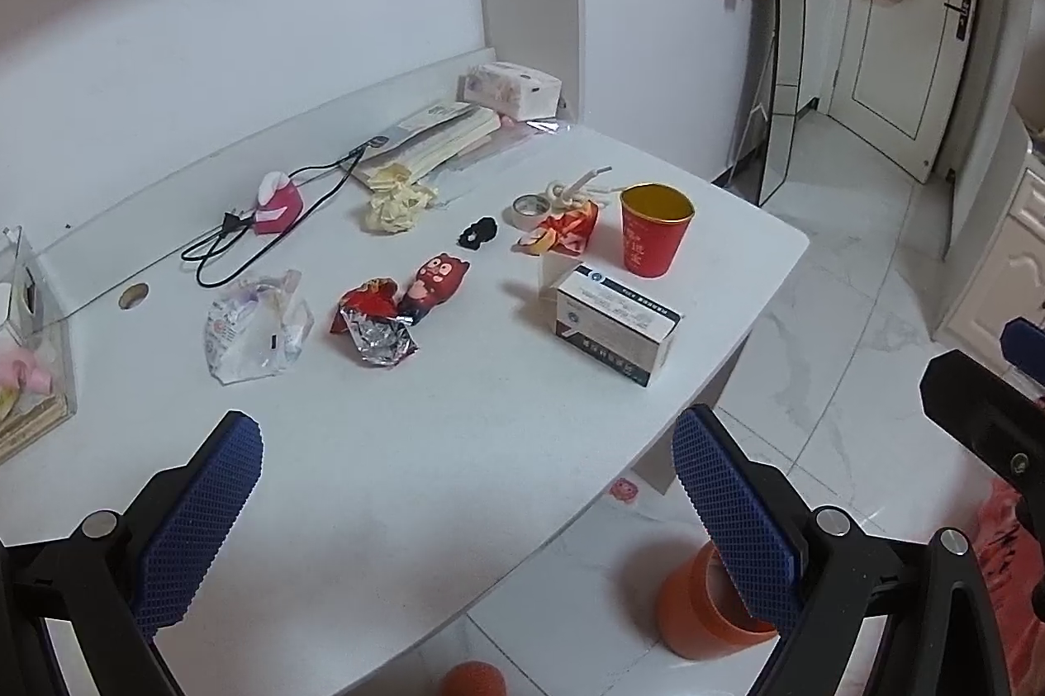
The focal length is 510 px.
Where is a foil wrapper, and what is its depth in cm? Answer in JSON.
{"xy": [382, 341], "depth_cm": 43.2}
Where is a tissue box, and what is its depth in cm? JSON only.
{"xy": [519, 92], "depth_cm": 68.4}
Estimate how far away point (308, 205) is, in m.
0.659
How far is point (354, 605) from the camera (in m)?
0.288
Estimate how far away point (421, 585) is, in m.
0.299
